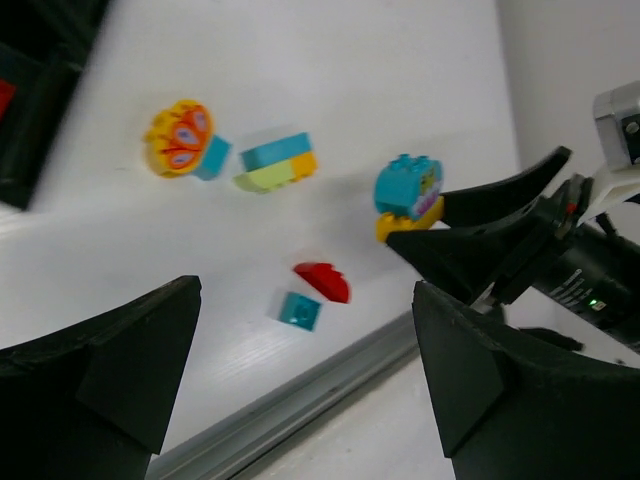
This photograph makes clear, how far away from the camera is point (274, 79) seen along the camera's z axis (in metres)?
0.403

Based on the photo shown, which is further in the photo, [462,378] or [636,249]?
[636,249]

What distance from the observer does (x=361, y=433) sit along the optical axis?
0.466 meters

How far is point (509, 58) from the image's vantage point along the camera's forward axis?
716 millimetres

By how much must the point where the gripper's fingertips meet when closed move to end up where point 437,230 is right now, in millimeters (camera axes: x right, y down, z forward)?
(91, -26, 135)

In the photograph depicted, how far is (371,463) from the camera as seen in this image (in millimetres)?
477

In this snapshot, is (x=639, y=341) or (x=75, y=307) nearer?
(x=639, y=341)

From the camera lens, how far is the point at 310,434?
424mm

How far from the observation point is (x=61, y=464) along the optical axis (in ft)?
0.246

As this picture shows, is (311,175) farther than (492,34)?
No

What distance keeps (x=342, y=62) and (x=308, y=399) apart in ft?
1.277

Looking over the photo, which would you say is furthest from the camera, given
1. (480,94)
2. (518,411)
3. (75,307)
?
(480,94)

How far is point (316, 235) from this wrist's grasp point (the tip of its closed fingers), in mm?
285

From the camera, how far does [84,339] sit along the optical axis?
0.277 feet

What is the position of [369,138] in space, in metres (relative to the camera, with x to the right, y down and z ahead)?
(0.061, -0.130, 0.486)

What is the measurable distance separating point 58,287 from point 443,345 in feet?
0.942

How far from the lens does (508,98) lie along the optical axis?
0.706 metres

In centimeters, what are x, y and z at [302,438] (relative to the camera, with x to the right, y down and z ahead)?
(-1.9, 20.9, 41.9)

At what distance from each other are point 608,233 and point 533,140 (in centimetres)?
55.5

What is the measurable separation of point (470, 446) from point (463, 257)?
201mm

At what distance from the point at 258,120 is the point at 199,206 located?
0.108 metres

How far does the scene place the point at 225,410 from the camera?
0.366 m

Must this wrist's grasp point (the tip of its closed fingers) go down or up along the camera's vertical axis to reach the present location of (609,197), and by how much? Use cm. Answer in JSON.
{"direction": "up", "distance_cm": 4.4}

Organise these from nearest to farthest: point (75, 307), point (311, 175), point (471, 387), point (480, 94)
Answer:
point (471, 387), point (75, 307), point (311, 175), point (480, 94)

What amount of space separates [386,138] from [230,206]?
23.9 centimetres

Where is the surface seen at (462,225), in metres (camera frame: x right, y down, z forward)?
(0.127, -0.016, 0.349)

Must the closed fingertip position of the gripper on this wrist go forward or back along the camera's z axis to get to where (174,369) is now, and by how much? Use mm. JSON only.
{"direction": "back", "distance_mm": 24}
